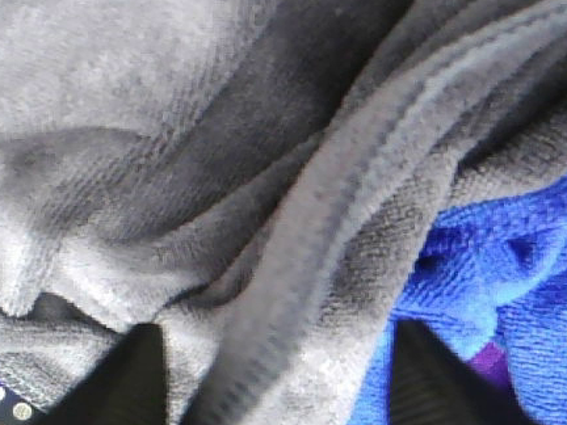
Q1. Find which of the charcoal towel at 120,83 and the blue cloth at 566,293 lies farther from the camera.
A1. Probably the blue cloth.

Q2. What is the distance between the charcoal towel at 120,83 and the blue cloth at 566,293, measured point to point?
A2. It's about 0.114m.

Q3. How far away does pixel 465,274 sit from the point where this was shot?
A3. About 0.143m.

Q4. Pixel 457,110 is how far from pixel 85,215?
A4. About 0.084m apart.

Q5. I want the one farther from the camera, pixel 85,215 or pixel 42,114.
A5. The more distant is pixel 85,215.

